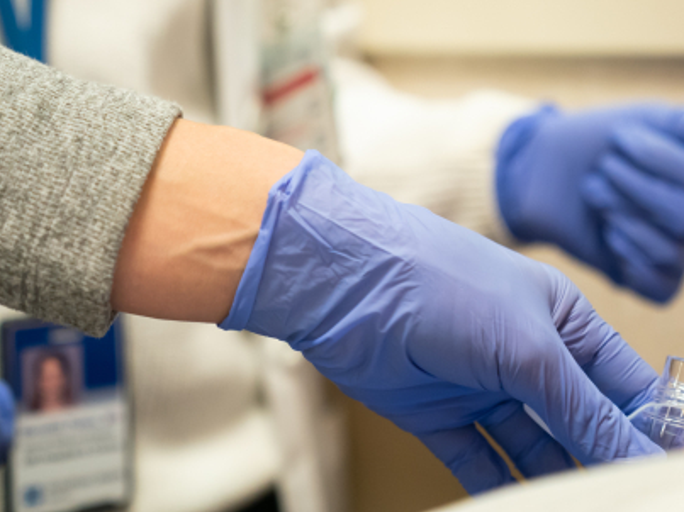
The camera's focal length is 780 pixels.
How far away from the viewer does the blue nitrile glove at (438, 328) sit?
Options: 290 millimetres | 194 millimetres
Answer:
290 millimetres
From the camera's point of view, is the spot at pixel (448, 241) or the spot at pixel (14, 348) farther away?
Options: the spot at pixel (14, 348) | the spot at pixel (448, 241)
Answer:
the spot at pixel (14, 348)
What's the spatial distance between the spot at pixel (14, 348) and the spot at pixel (73, 189)?
Options: 101 millimetres | 197 millimetres
Answer:
197 millimetres
how about the spot at pixel (172, 202), is it farther than 600 millimetres from the camera
Options: Yes | No
Answer:
No
Find the depth of the spot at pixel (73, 189).
Options: 276 millimetres | 162 millimetres
Answer:
276 millimetres
For the log: distance between the spot at pixel (172, 202) and the blue nitrile glove at (438, 328)?
Options: 109 millimetres | 57 millimetres | 16 millimetres | 30 millimetres
Answer:
109 millimetres
